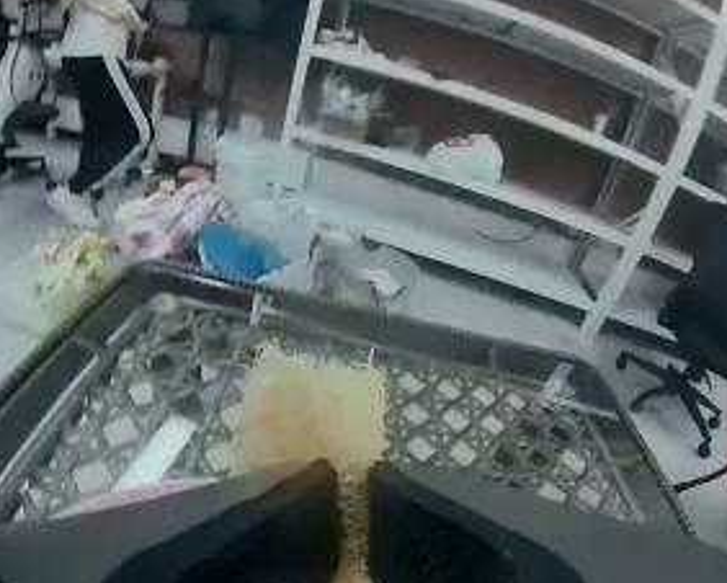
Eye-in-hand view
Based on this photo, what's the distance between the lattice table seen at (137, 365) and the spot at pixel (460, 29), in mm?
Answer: That's roughly 2524 millimetres.
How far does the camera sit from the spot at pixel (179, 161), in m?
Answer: Close to 2.480 metres.
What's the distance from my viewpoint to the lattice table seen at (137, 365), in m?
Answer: Somewhere near 0.313 metres.
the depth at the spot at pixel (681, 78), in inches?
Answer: Approximately 73.6 inches.
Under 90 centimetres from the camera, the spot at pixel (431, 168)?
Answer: no
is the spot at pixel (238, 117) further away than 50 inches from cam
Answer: yes
